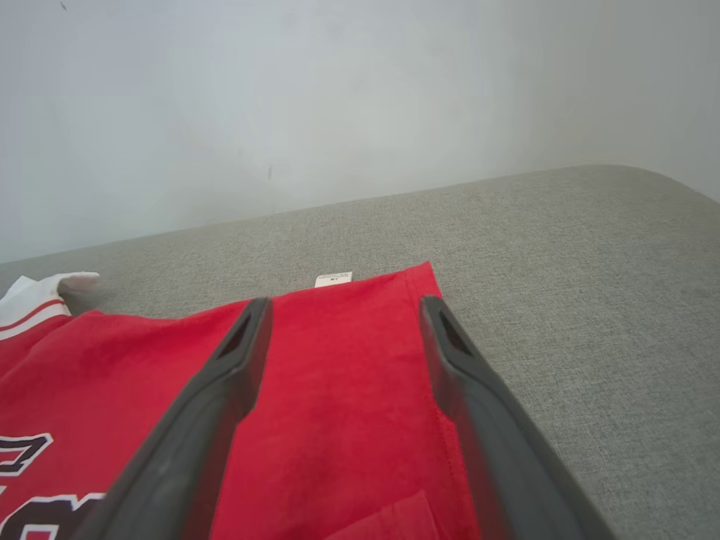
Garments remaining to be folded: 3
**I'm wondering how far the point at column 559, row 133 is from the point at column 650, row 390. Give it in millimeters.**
Estimated: 437 millimetres.

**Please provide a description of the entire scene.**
A red fabric item, apparently a garment, is spread on a grey textured surface, with white and black markings at the lower left and a white section with red trim at the far left. A plain, pale wall with a few small marks rises behind the surface. Two dark gripper fingers extend into view from the bottom of the image.

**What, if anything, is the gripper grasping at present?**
Nothing appears to be grasped

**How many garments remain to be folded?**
Three garments remain to be folded.

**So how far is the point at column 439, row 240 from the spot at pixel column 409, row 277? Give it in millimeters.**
approx 65 millimetres

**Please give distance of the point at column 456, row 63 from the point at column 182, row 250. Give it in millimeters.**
It comes to 384 millimetres.

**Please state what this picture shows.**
The picture shows two dark gripper fingers in front of a red cloth item with white and black markings, which lies on a grey surface.

